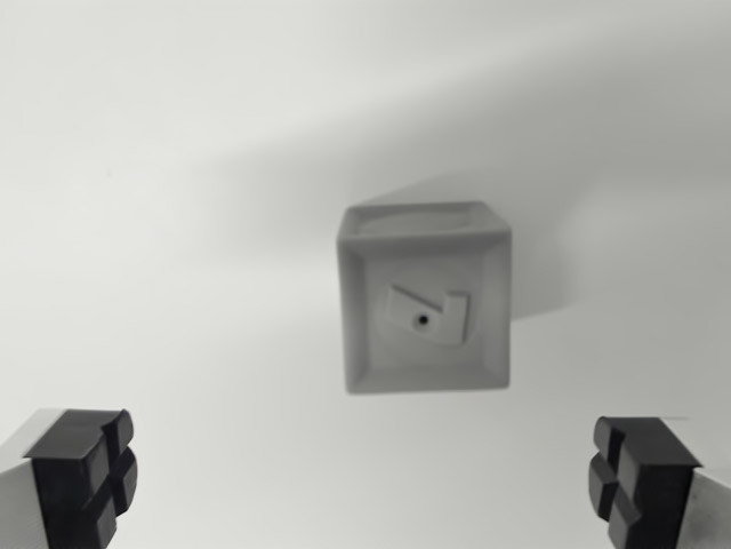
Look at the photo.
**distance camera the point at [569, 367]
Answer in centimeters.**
about 24.2 centimeters

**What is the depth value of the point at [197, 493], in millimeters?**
about 260 millimeters

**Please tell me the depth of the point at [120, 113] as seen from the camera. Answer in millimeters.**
about 213 millimeters

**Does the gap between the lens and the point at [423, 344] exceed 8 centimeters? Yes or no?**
yes

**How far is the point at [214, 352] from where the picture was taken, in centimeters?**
about 24.1 centimeters

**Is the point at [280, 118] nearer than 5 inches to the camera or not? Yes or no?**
no

